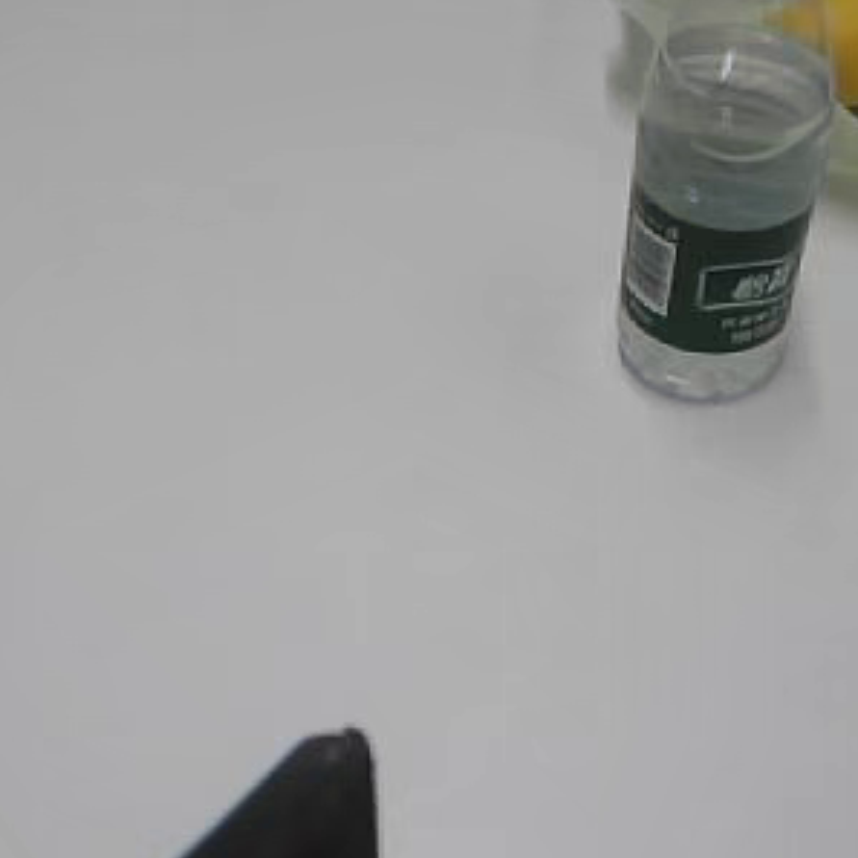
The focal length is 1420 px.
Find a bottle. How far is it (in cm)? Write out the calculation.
Position in the image: (735, 117)
Edge pixels: (643, 111), (825, 144)
Size in pixels = sqrt((825 - 643)^2 + (144 - 111)^2) = 185 px
True size: about 5.5 cm
Distance from the camera = focal length * true size / size in pixels = 1420 * 5.5 / 185 = 42.2 cm
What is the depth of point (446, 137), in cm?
57.6
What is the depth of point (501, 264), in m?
0.53
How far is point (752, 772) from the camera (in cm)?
39.0
